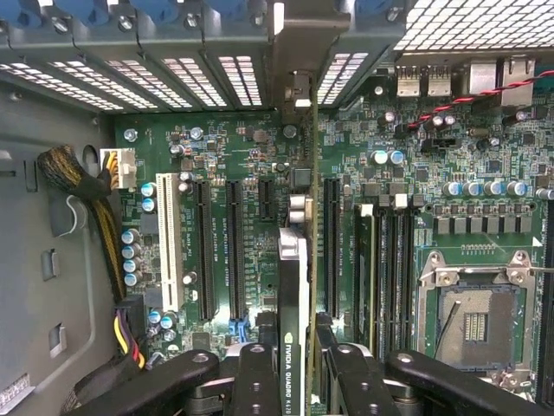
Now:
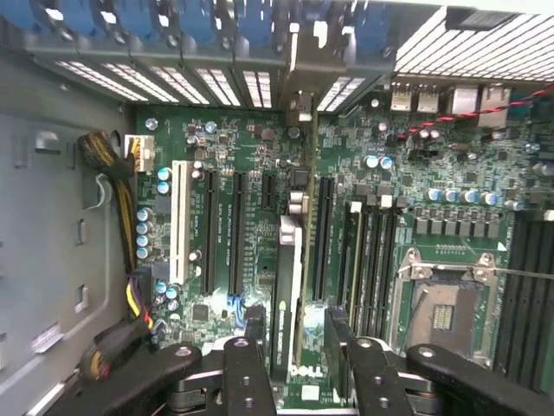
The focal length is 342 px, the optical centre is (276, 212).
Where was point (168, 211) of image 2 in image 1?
[156, 231]
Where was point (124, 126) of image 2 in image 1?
[100, 140]
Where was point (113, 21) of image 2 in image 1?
[49, 4]
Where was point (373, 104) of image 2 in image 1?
[377, 92]
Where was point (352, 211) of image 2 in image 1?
[363, 214]
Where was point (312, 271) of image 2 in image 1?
[323, 285]
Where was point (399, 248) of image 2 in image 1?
[419, 252]
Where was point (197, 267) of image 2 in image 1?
[193, 291]
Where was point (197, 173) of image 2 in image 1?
[185, 186]
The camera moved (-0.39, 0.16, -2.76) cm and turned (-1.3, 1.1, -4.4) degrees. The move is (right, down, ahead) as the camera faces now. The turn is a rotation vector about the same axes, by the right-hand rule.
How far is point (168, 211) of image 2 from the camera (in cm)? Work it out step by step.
Same point in image 1: (156, 231)
Lens distortion: small
Corrected for the turn = (156, 231) rotated by (1.3, -1.1, 4.4) degrees = (148, 214)
Shift in x = 148 - 168 = -20 px
Pixels from centre = 148 - 276 = -128 px
Depth = (focal length * move right - pixels from centre * move ahead) / shift = (342 * (-0.39) - (-128) * (-2.76)) / (-20) = (-133.38 - 353.28) / (-20) = -486.66 / (-20) = 24.3 cm
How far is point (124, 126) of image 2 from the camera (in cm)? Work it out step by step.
Same point in image 1: (100, 140)
Lens distortion: small
Corrected for the turn = (100, 140) rotated by (1.3, -1.1, 4.4) degrees = (97, 117)
Shift in x = 97 - 124 = -27 px
Pixels from centre = 97 - 276 = -179 px
Depth = (focal length * move right - pixels from centre * move ahead) / shift = (342 * (-0.39) - (-179) * (-2.76)) / (-27) = (-133.38 - 494.04) / (-27) = -627.42 / (-27) = 23.2 cm
